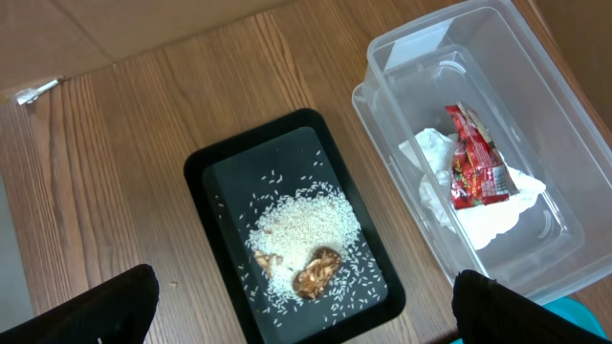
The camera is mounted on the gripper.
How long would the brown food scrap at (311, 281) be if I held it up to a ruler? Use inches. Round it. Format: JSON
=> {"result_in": 3}
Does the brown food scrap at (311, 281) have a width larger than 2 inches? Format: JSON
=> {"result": false}
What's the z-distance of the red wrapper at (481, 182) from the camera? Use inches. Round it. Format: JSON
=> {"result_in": 14}
